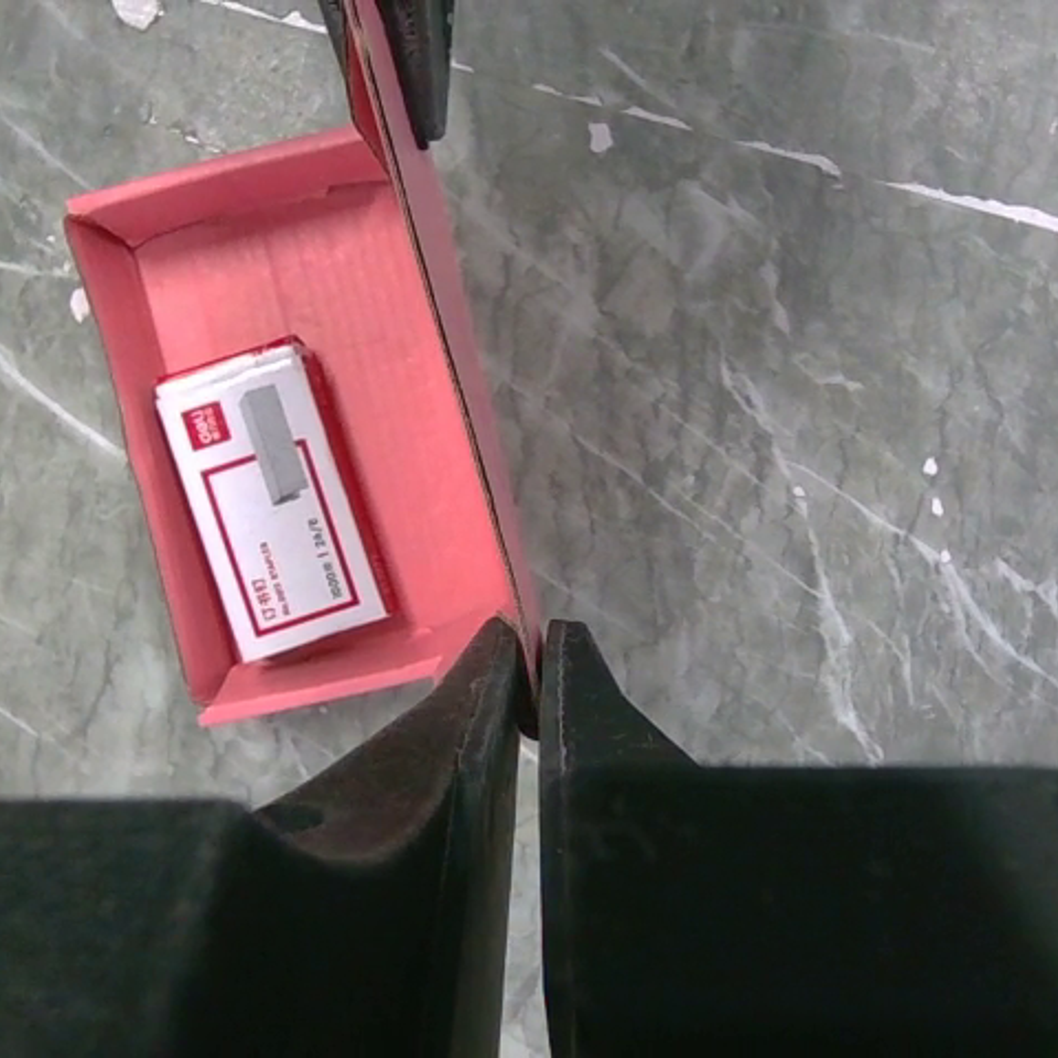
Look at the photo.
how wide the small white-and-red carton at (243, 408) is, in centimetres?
~3.8 cm
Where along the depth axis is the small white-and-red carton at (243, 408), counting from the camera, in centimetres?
~23.1 cm
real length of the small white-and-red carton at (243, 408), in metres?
~0.071 m
